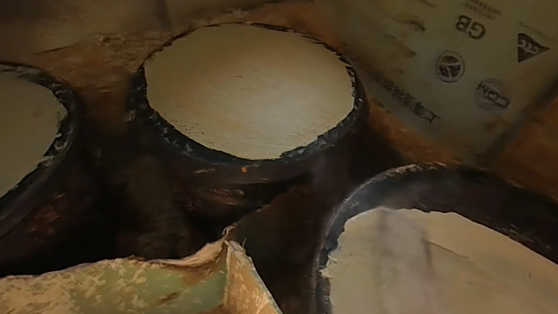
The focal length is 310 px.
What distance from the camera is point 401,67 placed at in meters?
0.99

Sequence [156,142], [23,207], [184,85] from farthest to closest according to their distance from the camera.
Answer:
[184,85] > [156,142] > [23,207]

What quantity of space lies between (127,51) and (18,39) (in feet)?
1.13

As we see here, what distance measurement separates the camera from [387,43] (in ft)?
3.29

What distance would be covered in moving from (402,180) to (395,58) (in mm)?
505

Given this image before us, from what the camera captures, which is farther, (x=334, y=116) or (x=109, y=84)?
(x=109, y=84)

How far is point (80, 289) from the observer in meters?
0.73

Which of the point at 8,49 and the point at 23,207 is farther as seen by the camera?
the point at 8,49

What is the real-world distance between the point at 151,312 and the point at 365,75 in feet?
3.47

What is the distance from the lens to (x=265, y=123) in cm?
73.8

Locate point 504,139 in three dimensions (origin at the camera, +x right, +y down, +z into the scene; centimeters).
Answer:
(57.3, -4.6, 79.2)

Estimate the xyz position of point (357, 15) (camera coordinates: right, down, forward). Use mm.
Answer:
(271, -485, 1068)

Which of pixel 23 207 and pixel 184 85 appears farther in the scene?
pixel 184 85

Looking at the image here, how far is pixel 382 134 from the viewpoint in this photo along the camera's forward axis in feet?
3.51

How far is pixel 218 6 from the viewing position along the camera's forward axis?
119.3 centimetres

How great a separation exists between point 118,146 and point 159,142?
0.53 m

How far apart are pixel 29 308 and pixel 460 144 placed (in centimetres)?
116.7

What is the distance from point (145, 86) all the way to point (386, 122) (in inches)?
29.68

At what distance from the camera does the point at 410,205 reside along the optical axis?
0.64 m

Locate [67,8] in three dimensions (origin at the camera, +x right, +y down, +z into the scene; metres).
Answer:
(-0.684, -0.478, 1.004)

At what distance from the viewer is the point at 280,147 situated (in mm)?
701

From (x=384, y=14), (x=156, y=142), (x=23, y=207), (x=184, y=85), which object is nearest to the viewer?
(x=23, y=207)

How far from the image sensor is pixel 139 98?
767 mm
